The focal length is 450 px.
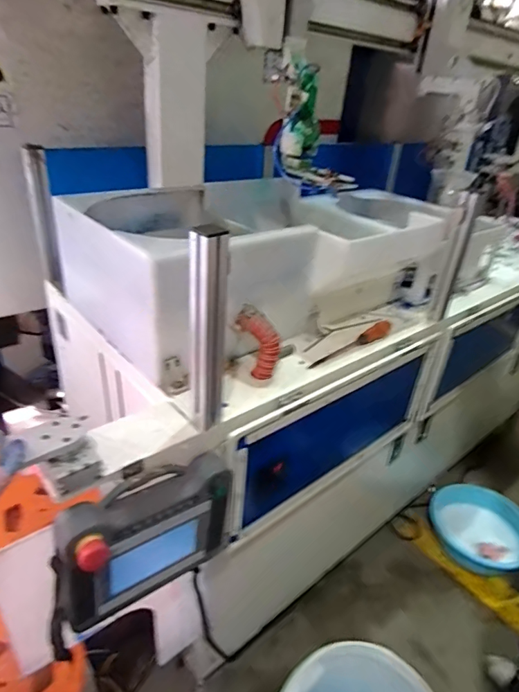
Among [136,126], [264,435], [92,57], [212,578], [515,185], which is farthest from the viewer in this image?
[515,185]

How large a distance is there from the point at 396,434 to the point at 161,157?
1.015m

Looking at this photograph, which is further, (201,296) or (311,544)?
(311,544)

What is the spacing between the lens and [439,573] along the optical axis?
1564 millimetres

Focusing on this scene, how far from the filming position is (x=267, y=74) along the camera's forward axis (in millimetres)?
1237

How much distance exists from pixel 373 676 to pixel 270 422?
2.679 feet

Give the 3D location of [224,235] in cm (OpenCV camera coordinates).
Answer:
(-5.0, -15.6, 63.9)

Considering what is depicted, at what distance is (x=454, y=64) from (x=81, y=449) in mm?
1694

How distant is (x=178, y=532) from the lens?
0.751 m

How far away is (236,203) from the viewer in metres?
1.449

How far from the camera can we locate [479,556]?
1587mm

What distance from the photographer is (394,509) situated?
165.0 cm

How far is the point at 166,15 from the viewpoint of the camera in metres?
1.069

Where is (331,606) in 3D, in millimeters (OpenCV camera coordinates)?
(228, 830, 1440)

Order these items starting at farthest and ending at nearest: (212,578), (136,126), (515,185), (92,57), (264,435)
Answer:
(515,185) > (136,126) > (92,57) > (212,578) > (264,435)

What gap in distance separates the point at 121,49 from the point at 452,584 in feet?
6.369

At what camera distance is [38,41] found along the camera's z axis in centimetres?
115.9

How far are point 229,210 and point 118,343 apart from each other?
562 millimetres

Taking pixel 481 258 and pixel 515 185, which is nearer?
pixel 481 258

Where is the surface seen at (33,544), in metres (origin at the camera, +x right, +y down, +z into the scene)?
(-0.315, 0.277, 0.629)

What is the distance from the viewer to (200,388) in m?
0.743

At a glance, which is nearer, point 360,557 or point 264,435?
point 264,435

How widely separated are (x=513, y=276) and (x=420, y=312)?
547 millimetres
